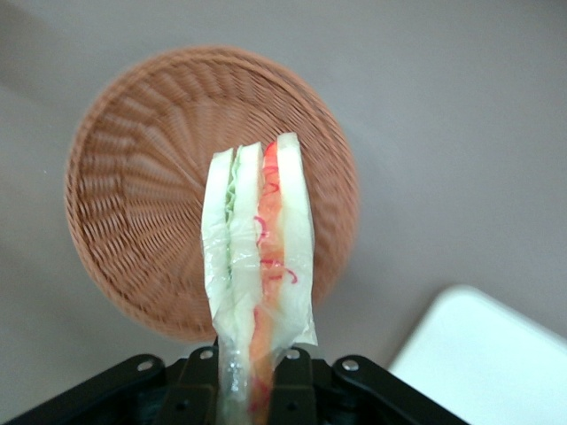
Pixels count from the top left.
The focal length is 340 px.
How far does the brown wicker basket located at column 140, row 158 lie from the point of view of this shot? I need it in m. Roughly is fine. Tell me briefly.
The depth is 0.38 m.
